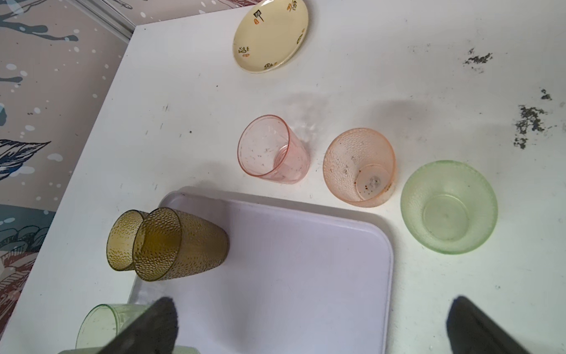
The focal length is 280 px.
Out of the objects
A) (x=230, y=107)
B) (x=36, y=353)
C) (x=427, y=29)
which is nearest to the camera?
(x=427, y=29)

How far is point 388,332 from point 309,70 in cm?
34.2

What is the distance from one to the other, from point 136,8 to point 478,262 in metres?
0.834

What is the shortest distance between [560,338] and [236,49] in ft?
1.796

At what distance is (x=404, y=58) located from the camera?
35.5 cm

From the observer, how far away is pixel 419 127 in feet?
1.067

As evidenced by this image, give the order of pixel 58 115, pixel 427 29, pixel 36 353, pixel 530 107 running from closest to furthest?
pixel 530 107, pixel 427 29, pixel 36 353, pixel 58 115

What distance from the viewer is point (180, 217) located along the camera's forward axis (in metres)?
0.342

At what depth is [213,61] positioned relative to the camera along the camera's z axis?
55.0 cm

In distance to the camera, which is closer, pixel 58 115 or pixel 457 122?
pixel 457 122

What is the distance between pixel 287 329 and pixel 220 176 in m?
0.231

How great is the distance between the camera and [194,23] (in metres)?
0.617

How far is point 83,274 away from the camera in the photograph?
0.566 m

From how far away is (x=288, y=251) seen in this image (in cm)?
37.0

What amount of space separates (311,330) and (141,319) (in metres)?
0.282

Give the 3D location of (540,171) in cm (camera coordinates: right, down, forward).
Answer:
(25.9, -0.5, 25.6)

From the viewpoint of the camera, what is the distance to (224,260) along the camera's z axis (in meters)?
0.416

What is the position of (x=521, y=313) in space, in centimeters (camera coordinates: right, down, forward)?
(21.7, 11.5, 24.2)

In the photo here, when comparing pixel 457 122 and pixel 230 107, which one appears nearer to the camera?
pixel 457 122

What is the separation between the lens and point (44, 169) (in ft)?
2.300

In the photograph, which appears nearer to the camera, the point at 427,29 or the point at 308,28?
the point at 427,29

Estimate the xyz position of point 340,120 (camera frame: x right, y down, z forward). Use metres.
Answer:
(0.082, -0.075, 0.382)

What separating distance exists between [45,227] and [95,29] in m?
0.459
